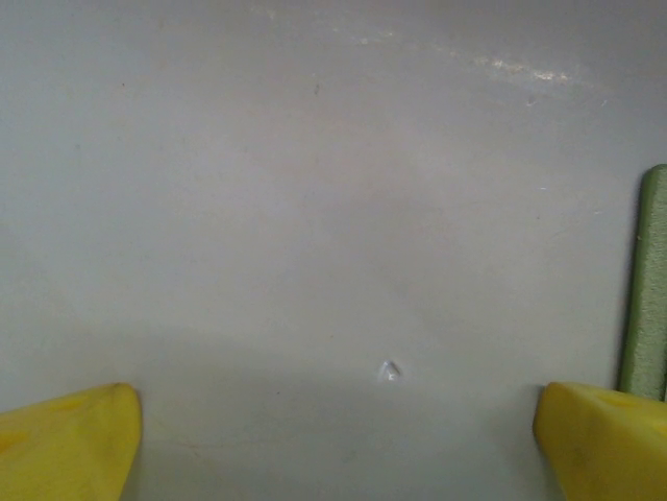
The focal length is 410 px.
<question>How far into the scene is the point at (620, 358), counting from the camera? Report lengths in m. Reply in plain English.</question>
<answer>Along the camera's viewing axis, the point at (620, 358) is 0.092m out.</answer>
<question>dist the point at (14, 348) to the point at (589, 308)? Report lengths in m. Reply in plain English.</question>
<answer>The point at (14, 348) and the point at (589, 308) sit about 0.134m from each other.</answer>
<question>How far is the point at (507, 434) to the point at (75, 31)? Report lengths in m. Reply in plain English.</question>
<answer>The distance separating the point at (507, 434) and the point at (75, 31) is roughly 0.137m.</answer>
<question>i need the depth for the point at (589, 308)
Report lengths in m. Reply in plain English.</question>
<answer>From the look of it, the point at (589, 308) is 0.092m from the camera.</answer>
